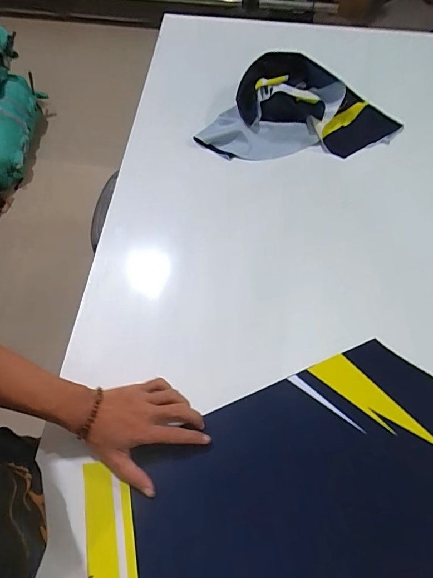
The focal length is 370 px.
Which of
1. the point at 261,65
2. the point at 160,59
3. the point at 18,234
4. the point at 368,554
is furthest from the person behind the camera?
the point at 18,234

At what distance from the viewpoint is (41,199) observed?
1.618 meters

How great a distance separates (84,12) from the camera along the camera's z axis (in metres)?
1.915

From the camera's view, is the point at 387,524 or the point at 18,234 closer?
the point at 387,524

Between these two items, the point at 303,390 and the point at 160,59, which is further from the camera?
the point at 160,59

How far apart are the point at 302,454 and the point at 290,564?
0.129 metres

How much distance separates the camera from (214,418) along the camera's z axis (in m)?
0.509

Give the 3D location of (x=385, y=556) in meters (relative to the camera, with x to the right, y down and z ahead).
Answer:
(0.207, 0.327, 0.451)

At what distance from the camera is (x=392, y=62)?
2.685 feet

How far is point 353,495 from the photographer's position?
47.6 centimetres

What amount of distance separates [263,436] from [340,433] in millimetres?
104

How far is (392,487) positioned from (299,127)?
585 mm

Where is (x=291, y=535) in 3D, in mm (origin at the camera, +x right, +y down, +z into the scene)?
(97, 318, 476)

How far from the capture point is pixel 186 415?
18.75 inches

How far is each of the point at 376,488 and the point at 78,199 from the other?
1553 millimetres

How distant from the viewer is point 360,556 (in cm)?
45.5

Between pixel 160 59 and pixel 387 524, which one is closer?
pixel 387 524

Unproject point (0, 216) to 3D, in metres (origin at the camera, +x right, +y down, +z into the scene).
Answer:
(-0.900, -0.303, 1.539)

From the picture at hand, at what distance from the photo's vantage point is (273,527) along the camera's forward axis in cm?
48.2

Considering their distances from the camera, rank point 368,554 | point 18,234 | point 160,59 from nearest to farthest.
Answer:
point 368,554 → point 160,59 → point 18,234

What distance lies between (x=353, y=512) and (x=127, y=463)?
29.5 cm

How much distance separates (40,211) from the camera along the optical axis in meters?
1.588

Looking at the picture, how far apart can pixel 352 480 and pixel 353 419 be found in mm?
77
